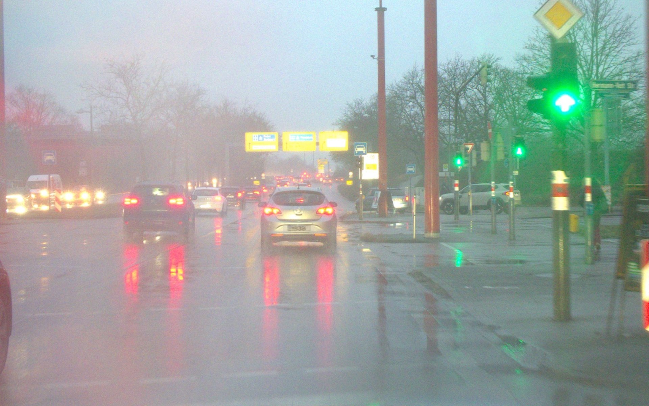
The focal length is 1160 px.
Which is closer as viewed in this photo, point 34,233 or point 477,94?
point 477,94

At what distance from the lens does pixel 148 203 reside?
104ft

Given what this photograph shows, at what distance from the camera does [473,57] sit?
13.1 meters

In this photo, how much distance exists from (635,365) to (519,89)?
2.78 m

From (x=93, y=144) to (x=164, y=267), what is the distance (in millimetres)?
20849

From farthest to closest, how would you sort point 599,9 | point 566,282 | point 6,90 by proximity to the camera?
1. point 6,90
2. point 599,9
3. point 566,282

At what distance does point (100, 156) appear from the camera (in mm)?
51698

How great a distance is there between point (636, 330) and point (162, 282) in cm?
2350

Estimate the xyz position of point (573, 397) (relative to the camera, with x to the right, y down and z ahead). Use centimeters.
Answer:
(205, 161, 947)

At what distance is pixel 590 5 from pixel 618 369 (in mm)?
4826

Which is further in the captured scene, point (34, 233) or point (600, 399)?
point (34, 233)

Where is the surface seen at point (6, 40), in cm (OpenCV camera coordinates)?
(-1337, -666, 4910)

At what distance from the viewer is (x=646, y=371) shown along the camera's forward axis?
30.6 feet

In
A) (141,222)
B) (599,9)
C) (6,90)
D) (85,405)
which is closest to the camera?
(85,405)

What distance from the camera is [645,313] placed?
9.39 m

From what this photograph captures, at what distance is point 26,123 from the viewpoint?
147 ft

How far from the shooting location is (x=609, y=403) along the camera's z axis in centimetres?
941

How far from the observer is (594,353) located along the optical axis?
9.47 m

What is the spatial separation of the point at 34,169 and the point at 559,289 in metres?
37.9

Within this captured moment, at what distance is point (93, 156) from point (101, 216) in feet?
8.71

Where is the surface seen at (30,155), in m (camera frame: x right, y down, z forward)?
(-11.32, -1.66, 44.98)

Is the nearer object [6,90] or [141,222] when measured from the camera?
[141,222]

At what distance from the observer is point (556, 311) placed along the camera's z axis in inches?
376
